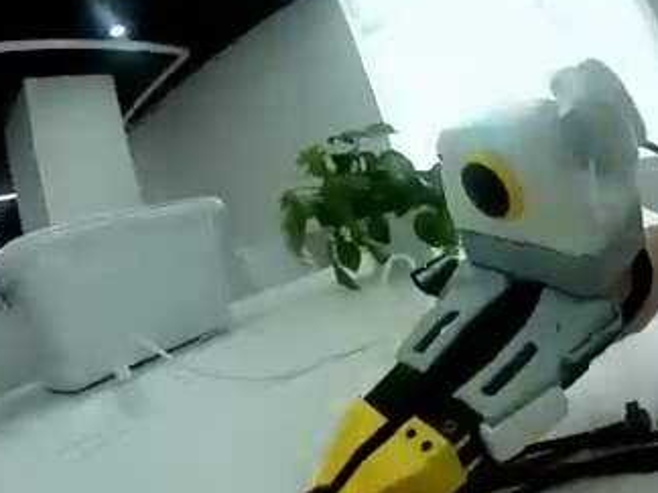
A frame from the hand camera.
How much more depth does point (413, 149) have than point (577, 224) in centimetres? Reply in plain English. Point (413, 149) is 249 centimetres farther back.
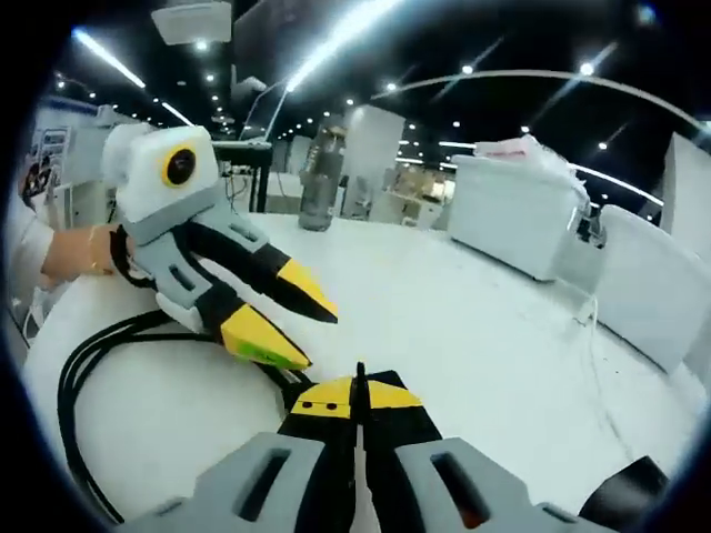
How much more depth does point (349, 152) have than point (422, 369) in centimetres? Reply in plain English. Point (349, 152) is 450 centimetres farther back.
